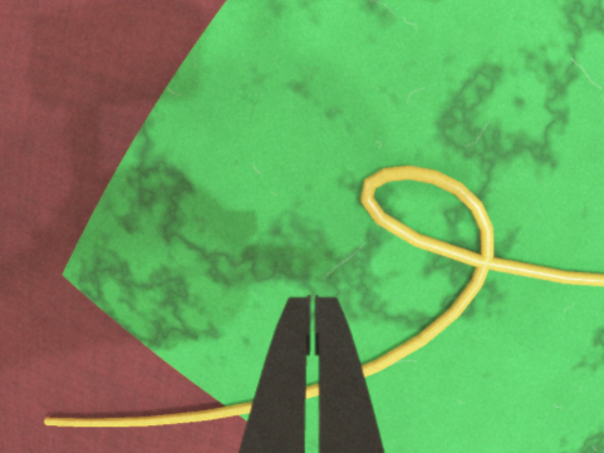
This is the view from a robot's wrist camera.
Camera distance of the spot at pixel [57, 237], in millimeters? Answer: 212
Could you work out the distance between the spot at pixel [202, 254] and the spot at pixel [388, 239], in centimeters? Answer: 8.1
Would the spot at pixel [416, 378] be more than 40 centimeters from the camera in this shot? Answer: No
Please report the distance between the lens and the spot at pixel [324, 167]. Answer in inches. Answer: 7.0
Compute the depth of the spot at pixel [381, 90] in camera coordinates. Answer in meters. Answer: 0.166
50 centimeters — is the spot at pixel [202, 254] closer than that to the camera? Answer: Yes
